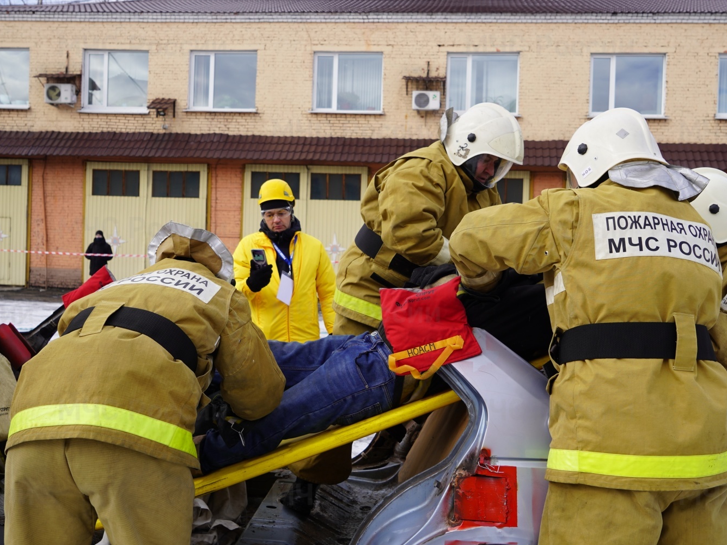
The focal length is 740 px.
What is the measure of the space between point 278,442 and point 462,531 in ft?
2.48

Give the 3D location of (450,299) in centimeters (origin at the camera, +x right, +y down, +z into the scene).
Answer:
(30, 9, 253)

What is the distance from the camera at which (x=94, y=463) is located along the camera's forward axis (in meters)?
2.21

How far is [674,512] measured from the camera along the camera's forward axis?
84.9 inches

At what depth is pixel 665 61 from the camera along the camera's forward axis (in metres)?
16.1

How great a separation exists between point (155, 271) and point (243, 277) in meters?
2.98

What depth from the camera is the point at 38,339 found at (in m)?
3.73

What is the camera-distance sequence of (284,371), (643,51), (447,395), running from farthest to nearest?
(643,51) > (284,371) > (447,395)

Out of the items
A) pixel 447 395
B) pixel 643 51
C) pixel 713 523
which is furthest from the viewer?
pixel 643 51

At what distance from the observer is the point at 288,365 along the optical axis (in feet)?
10.1

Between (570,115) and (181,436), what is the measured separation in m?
15.5

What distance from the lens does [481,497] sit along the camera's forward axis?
7.44 ft

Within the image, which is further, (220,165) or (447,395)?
(220,165)

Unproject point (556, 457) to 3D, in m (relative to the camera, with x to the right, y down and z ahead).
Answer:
(0.57, 0.54, 2.15)

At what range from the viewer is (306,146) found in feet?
55.2

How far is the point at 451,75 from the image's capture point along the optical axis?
55.0 feet

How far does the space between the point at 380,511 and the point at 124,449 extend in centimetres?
84

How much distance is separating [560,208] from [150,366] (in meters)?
1.37

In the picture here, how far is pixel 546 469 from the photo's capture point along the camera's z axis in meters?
2.22

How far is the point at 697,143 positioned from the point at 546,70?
3.71 m

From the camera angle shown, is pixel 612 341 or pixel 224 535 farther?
pixel 224 535

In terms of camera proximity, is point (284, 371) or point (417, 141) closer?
point (284, 371)

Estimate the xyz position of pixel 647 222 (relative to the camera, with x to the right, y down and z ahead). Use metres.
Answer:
(0.87, -0.15, 2.23)
